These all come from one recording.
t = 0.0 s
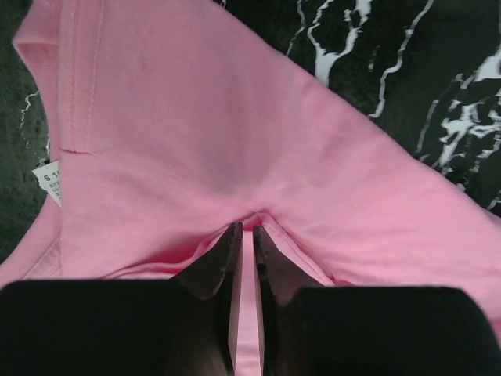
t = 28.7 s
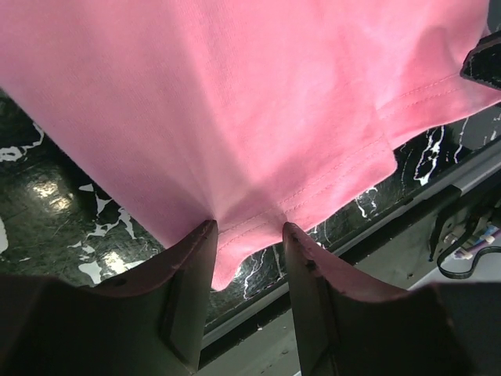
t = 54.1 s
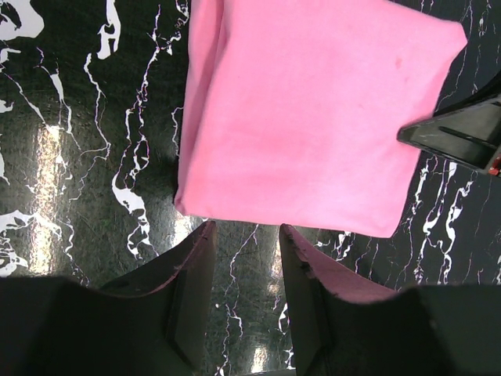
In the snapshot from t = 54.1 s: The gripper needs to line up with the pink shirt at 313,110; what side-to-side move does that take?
54 mm to the right

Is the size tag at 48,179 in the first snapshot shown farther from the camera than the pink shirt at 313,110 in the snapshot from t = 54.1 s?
nope

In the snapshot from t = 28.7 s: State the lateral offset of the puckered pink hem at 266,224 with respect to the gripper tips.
9 mm to the right

